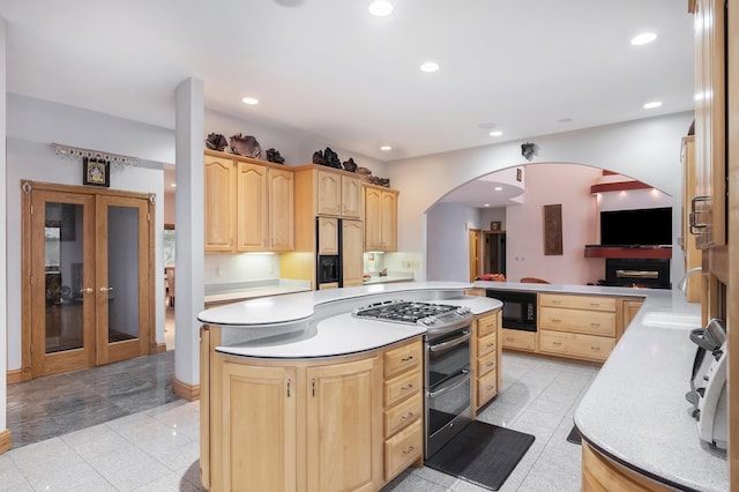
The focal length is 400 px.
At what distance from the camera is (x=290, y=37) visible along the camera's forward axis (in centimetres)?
292

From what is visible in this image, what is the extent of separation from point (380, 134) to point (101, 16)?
3.44 metres

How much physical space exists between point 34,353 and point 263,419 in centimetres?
380

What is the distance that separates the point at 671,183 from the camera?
4598 mm

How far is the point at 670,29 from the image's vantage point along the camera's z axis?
9.21ft

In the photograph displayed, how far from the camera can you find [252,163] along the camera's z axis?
15.4 feet

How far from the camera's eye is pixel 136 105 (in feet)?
14.1

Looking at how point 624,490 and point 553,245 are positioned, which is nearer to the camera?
point 624,490

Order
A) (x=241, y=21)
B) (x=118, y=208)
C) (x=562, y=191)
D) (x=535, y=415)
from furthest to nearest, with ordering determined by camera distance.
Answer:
(x=562, y=191)
(x=118, y=208)
(x=535, y=415)
(x=241, y=21)

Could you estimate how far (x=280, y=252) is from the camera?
5.19 m

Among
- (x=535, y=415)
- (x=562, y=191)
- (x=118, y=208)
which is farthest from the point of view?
(x=562, y=191)

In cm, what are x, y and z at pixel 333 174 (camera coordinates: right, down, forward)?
(-49, -96, 534)

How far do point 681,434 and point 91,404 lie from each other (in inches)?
166

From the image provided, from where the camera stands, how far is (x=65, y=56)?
10.5 feet

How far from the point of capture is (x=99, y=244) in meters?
4.68

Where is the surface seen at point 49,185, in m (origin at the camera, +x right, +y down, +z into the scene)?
(-3.44, -0.65, 4.25)

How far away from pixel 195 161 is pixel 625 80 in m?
4.06

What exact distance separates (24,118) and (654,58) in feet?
19.4

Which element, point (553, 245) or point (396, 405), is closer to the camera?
point (396, 405)

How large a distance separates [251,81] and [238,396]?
115 inches

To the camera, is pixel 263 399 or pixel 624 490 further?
pixel 263 399

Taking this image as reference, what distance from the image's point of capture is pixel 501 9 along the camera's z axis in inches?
102

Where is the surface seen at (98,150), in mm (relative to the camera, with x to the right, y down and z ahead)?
(-3099, -1090, 4527)
